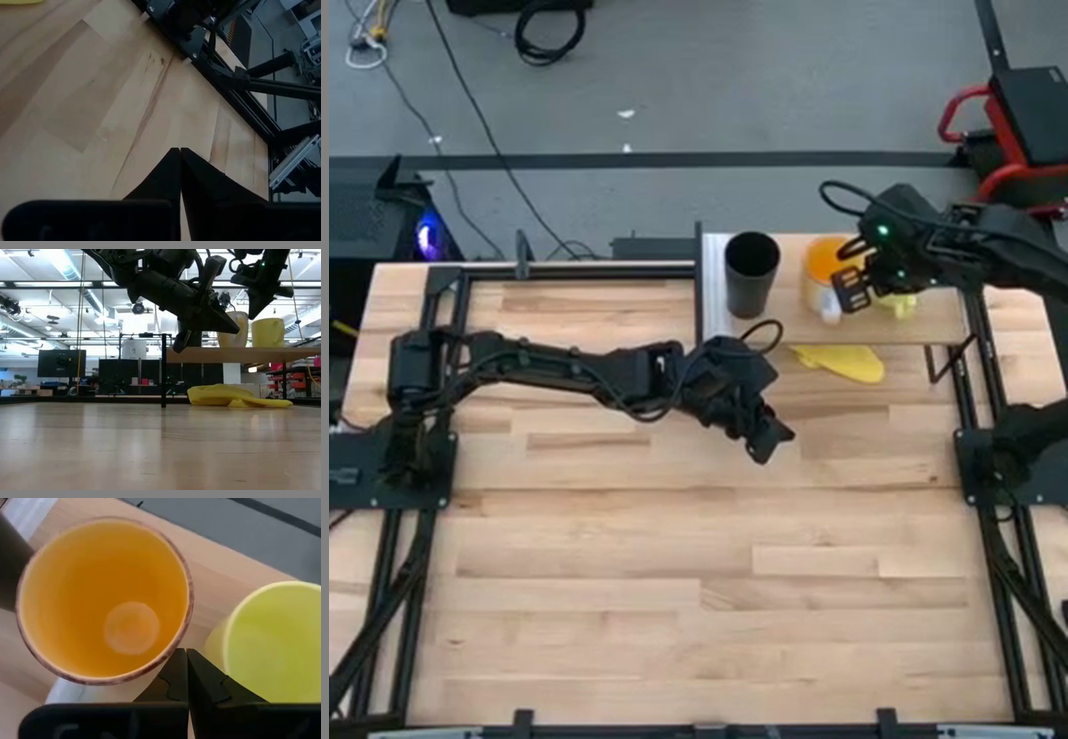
What depth would a depth sensor at the camera report for the yellow mug at (297, 642)? Tell me briefly.

I'd estimate 0.162 m.

What depth would a depth sensor at the camera report for the point at (25, 579)? Tell me briefly.

I'd estimate 0.102 m.

What depth would a depth sensor at the camera report for the point at (285, 669)? Tell me briefly.

I'd estimate 0.181 m.

What depth would a depth sensor at the camera report for the point at (293, 524)? Tell me briefly.

I'd estimate 1.349 m.

What depth would a depth sensor at the camera report for the point at (259, 679)? Tell me briefly.

I'd estimate 0.191 m.

What depth would a depth sensor at the camera report for the point at (220, 709)? Tell me briefly.

I'd estimate 0.057 m.

Say which is nearer to the lens: the point at (61, 536) or the point at (11, 568). Tell me briefly.

The point at (61, 536), it seems.

Tell me how far it is between the yellow mug at (297, 642) and the point at (259, 679). Tell me briefly.

Close to 0.048 m.

